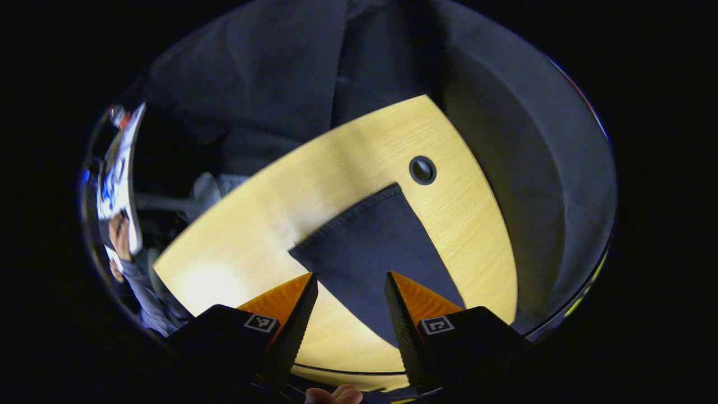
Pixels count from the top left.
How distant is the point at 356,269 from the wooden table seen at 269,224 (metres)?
0.166

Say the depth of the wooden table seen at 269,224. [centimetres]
26.3

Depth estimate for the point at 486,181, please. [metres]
0.344

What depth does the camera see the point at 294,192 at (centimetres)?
27.4

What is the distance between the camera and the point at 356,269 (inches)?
11.1

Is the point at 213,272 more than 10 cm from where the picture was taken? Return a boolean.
True

